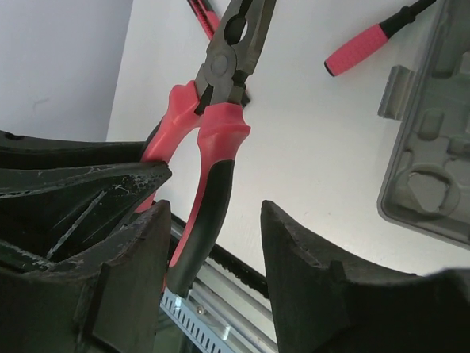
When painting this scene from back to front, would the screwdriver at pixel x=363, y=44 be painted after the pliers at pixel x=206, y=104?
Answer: no
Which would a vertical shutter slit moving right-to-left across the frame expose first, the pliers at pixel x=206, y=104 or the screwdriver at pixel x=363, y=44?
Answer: the screwdriver
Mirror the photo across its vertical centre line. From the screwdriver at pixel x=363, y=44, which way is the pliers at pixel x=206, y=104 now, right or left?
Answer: right
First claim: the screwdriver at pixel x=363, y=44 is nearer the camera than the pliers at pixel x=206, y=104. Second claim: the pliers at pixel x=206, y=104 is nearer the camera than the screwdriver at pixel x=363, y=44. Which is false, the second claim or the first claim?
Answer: the first claim
